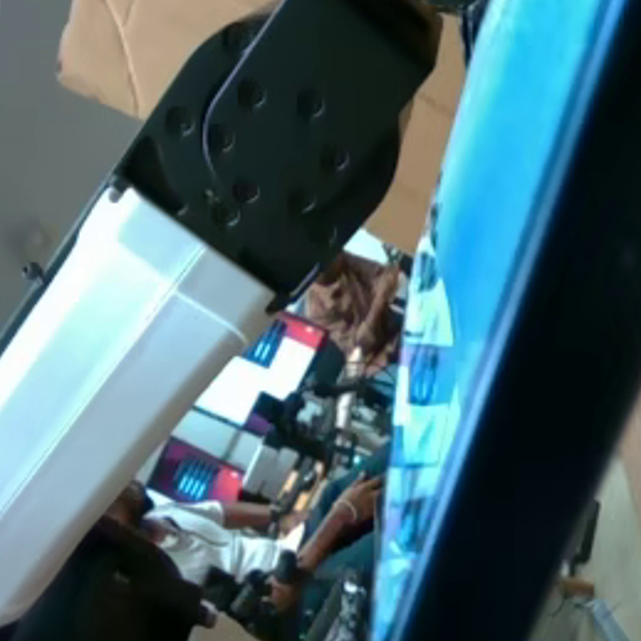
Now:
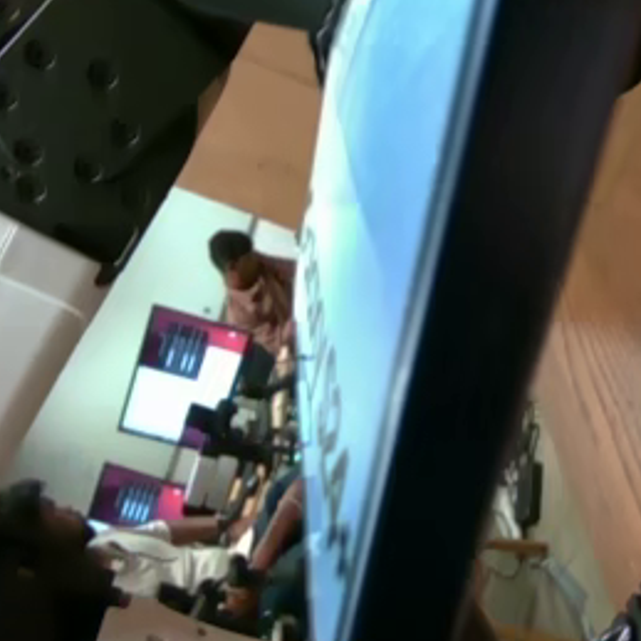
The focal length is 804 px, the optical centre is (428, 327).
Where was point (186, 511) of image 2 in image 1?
[242, 495]
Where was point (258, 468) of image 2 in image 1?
[316, 465]
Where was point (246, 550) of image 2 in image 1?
[295, 546]
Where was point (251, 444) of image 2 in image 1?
[313, 439]
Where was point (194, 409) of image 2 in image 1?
[262, 398]
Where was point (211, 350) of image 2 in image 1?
[286, 341]
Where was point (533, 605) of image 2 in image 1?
out of view
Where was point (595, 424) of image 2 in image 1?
out of view
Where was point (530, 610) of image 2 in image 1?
out of view
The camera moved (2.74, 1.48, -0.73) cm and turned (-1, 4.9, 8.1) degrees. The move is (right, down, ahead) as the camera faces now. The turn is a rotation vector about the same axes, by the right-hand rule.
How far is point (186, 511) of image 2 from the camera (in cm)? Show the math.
In image 1: (242, 495)
Lens distortion: small
Corrected for the turn = (242, 495) rotated by (1, -4.9, -8.1) degrees = (194, 514)
Parallax in x = 194 - 186 = 8 px, too small to triangulate
Depth by eye ≈ 247.0 cm
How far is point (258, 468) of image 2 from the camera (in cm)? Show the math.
In image 1: (316, 465)
Lens distortion: small
Corrected for the turn = (316, 465) rotated by (1, -4.9, -8.1) degrees = (266, 472)
Parallax in x = 266 - 258 = 8 px, too small to triangulate
Depth by eye ≈ 248.1 cm
